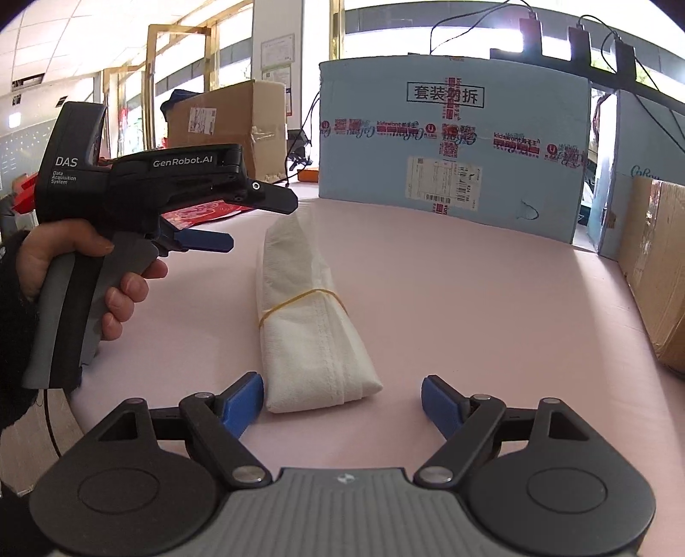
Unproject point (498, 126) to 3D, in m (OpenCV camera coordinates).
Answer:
(0.242, -0.279, 0.405)

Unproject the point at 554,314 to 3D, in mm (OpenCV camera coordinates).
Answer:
(188, 9, 241)

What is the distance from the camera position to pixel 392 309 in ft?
0.82

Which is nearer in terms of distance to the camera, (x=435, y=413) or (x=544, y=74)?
(x=435, y=413)

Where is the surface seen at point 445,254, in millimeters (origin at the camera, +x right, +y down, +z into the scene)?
(117, -57, 354)

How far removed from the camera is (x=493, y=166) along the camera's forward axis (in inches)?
17.29

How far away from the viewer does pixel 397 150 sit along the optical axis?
19.98 inches

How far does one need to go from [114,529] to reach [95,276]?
7.14 inches

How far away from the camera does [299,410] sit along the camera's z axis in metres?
0.15

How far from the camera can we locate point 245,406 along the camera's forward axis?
11.8cm

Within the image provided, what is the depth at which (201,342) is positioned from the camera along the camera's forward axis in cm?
20.5

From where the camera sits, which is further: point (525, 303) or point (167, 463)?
point (525, 303)

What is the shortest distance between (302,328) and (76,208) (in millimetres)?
161

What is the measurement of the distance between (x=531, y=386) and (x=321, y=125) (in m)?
0.57

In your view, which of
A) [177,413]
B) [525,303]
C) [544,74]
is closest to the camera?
[177,413]

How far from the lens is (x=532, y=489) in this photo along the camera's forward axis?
1.85 inches

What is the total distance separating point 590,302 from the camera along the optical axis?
26.1cm

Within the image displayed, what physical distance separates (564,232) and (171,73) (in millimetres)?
4655

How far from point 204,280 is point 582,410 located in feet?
1.07

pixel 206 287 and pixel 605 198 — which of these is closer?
pixel 206 287

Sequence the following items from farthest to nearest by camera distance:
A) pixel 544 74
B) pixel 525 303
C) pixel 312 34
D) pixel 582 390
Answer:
pixel 312 34
pixel 544 74
pixel 525 303
pixel 582 390

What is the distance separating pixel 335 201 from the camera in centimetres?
58.1

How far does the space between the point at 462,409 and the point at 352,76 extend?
1.927ft
